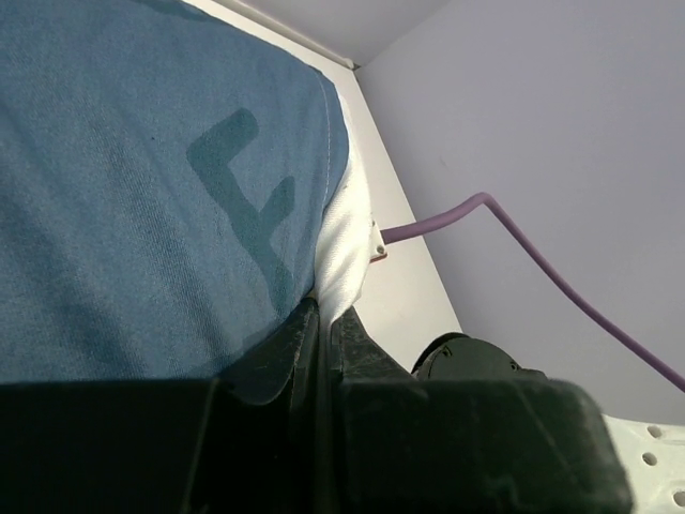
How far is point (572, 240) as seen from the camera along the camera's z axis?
69.9cm

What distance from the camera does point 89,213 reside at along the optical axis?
0.115m

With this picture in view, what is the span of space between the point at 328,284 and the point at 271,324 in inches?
0.96

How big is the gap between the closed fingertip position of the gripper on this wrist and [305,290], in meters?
0.011

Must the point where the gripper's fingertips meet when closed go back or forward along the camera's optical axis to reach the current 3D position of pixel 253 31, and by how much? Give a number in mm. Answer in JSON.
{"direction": "forward", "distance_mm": 410}

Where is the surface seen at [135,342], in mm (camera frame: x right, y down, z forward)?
(-57, 22, 114)

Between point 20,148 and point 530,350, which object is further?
point 530,350

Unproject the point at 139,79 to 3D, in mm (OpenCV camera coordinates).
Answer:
(-70, -62, 141)

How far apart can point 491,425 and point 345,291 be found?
4.44 inches

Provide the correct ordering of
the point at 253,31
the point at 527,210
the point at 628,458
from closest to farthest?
1. the point at 628,458
2. the point at 253,31
3. the point at 527,210

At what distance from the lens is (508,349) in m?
0.777

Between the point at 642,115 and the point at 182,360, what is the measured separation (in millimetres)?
754

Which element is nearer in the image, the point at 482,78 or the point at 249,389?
the point at 249,389

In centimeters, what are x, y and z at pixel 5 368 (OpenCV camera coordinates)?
(-7.6, 2.4, 9.3)

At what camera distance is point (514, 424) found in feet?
0.106

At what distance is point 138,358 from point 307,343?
0.157ft

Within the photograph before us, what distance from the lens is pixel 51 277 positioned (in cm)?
10.4

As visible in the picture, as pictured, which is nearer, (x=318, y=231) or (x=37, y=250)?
(x=37, y=250)

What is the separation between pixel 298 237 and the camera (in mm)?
158

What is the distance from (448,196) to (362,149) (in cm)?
20.6

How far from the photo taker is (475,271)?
0.787 meters

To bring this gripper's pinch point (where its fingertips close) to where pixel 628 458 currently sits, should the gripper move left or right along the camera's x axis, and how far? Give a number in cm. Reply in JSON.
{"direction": "right", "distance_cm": 16.4}

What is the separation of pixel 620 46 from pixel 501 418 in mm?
801

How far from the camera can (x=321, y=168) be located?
174 mm

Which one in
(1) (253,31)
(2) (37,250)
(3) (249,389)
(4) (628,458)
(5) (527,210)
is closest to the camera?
(3) (249,389)

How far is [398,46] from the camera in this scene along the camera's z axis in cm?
81.3

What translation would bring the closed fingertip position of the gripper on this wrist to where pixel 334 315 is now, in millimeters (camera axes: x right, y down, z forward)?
(2, 1, -15)
